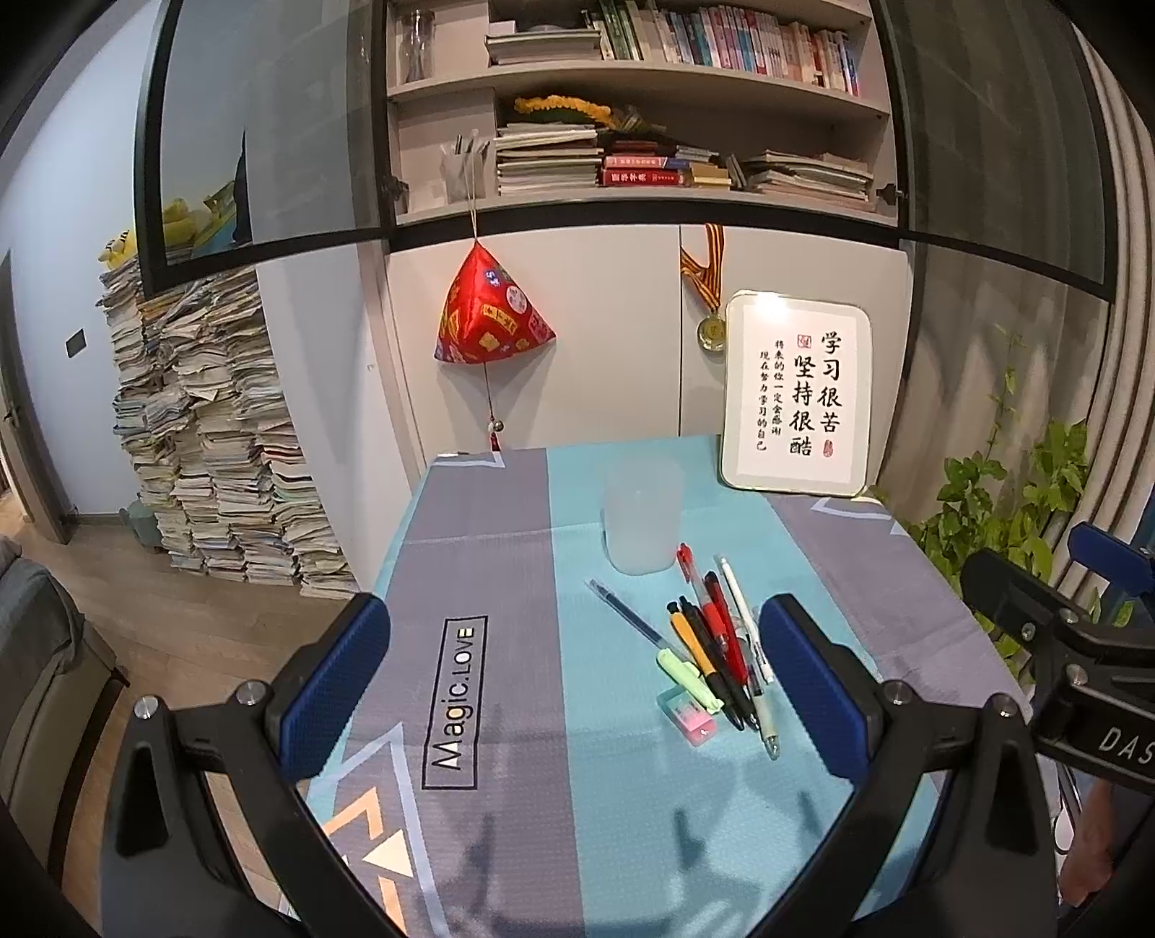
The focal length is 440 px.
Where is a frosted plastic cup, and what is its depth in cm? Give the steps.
Location: (643, 524)
Opposite edges: (600, 512), (681, 514)
Span in the image = √((681 − 600)² + (514 − 512)²) = 81 px
Real span ≈ 7.2 cm
Distance = focal length × real span ÷ span in the image = 440 × 7.2 ÷ 81 = 39.1 cm
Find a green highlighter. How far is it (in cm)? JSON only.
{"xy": [686, 675], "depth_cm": 29.5}
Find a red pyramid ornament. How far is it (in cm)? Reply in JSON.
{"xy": [491, 318], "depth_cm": 60.8}
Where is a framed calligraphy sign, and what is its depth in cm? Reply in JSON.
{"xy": [798, 394], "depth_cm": 48.1}
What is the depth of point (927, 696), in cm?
23.7
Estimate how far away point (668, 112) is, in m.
0.741
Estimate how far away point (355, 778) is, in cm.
22.7
